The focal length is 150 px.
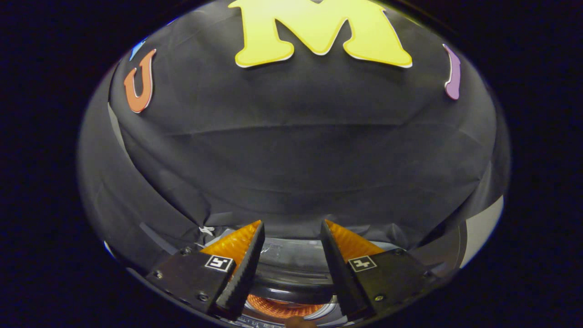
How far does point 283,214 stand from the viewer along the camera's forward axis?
26.16 inches

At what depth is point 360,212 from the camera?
0.581 m

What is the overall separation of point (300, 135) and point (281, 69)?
6.98 inches

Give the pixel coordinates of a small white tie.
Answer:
(207, 230)

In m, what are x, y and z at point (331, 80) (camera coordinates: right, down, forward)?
(0.068, -0.182, 0.224)

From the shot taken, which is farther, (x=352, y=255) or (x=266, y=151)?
(x=266, y=151)

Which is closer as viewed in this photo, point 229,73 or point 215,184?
point 229,73

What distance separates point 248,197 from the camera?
0.596 metres

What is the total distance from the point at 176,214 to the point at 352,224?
3.496 ft

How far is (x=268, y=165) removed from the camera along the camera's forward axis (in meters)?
0.422

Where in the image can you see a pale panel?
[483,228]

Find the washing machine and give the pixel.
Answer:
(291, 268)

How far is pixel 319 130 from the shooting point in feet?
1.037

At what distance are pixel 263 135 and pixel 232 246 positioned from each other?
297mm

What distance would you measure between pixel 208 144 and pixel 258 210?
448 millimetres

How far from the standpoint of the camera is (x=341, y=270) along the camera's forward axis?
6.4cm

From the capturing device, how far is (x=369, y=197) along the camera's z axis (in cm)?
49.3

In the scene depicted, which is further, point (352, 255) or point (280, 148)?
point (280, 148)

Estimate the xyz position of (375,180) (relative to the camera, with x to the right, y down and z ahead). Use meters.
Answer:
(0.253, 0.053, 0.417)

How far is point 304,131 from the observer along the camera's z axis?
32.3cm
